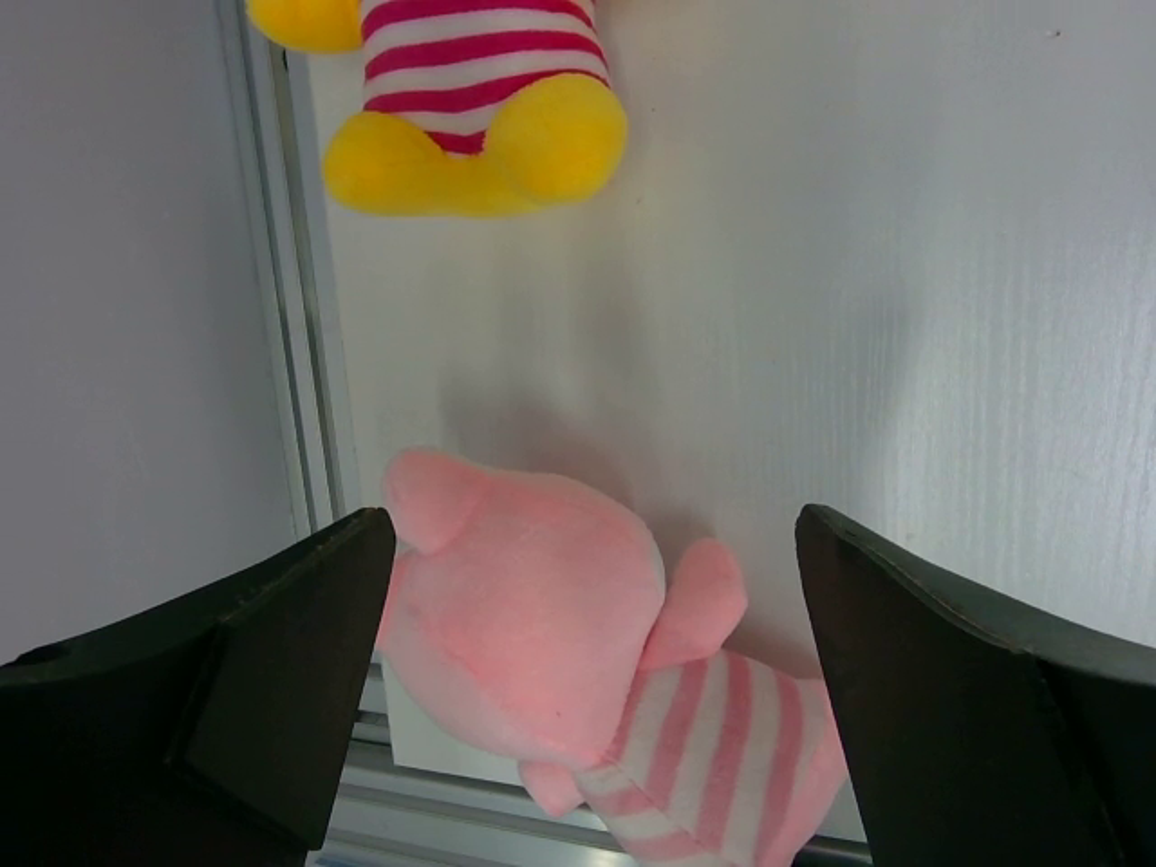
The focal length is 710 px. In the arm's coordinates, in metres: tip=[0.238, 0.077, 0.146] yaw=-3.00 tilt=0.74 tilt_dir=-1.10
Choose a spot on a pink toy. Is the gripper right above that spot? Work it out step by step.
Pink toy: at (535, 633)
Going straight down, the gripper lands at: (693, 425)
Offset right in the image ≈ -0.036 m
Offset up in the image ≈ -0.054 m
Image right, in the arm's axes = (cos(yaw), sin(yaw)) = (cos(-3.00), sin(-3.00)) = (-0.990, -0.141)
Image up, in the arm's axes = (-sin(yaw), cos(yaw)) = (0.141, -0.990)
Move = offset right * image right + offset up * image up = -0.036 * (-0.990, -0.141) + (-0.054) * (0.141, -0.990) = (0.028, 0.059) m
Target = tip + move = (0.238, 0.077) + (0.028, 0.059) = (0.266, 0.136) m
Length of the move = sqrt(0.028^2 + 0.059^2) = 0.065 m
Lined up (within 0.02 m)? 0.065 >= 0.02, so no
